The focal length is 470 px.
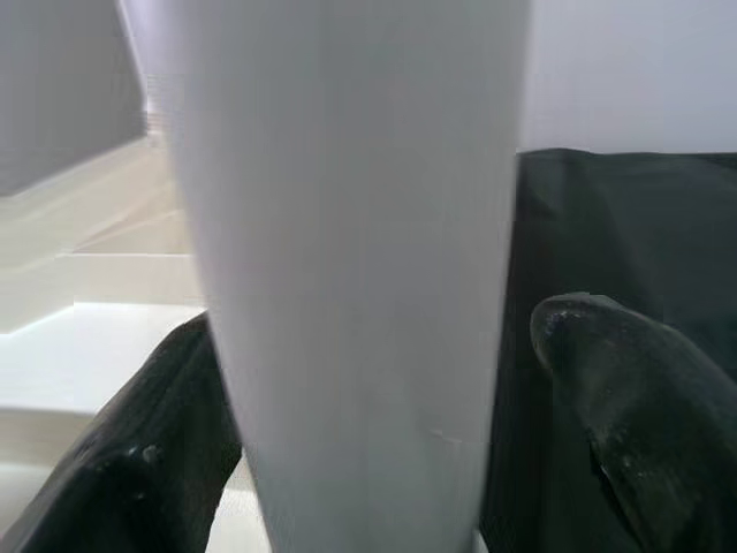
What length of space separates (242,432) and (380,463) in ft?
0.068

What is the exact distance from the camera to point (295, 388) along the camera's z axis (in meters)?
0.061

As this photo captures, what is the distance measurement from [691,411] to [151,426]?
2.84 inches

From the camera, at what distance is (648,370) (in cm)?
6.8

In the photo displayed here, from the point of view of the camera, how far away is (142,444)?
0.061m

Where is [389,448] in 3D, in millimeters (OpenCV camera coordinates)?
(3, 25, 66)

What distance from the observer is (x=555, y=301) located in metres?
0.092

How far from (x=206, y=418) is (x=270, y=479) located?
0.013 meters

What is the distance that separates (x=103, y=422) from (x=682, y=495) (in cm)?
7.6

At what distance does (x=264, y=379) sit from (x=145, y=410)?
18 millimetres

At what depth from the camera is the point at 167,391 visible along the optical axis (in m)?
0.066

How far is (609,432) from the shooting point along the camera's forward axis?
72 millimetres

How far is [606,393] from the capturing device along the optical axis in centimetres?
7.3

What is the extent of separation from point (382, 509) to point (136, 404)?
3.9 cm

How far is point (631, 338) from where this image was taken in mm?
74

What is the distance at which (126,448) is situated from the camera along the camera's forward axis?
0.060 m

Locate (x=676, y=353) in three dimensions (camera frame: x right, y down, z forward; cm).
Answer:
(4.6, 1.2, 6.8)

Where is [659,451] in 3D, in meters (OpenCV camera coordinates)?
(0.040, 0.024, 0.063)
